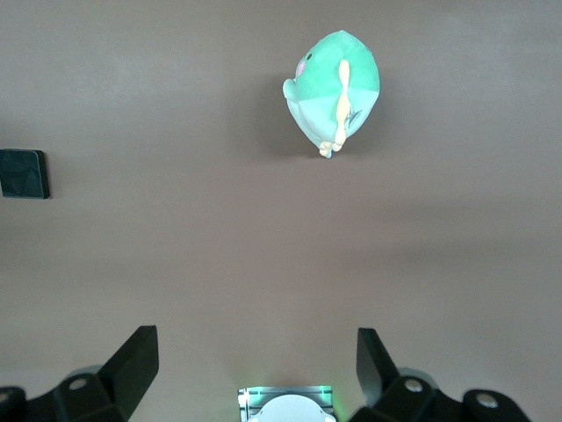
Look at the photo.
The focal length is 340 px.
left-right and up-down from the tool axis to the plush at (x=335, y=88) (metres; count right and down as positive) ... (+0.072, -0.174)
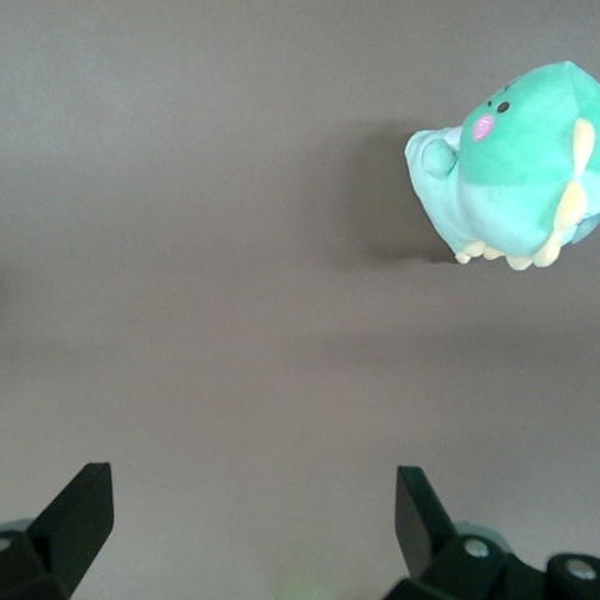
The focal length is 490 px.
left-right and up-down from the tool axis to the plush at (x=514, y=184) (metres; use signs: + is right and down) ... (+0.158, -0.118)
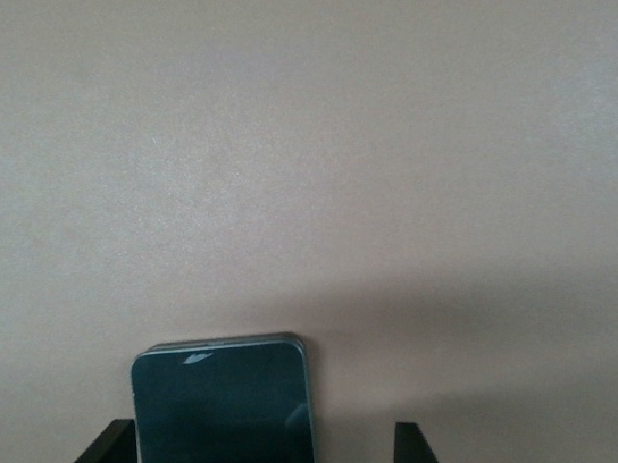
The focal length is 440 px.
left-right and up-down from the tool axis to the phone at (x=223, y=404) (metres; use signs: + is right and down) ... (-0.020, -0.004)
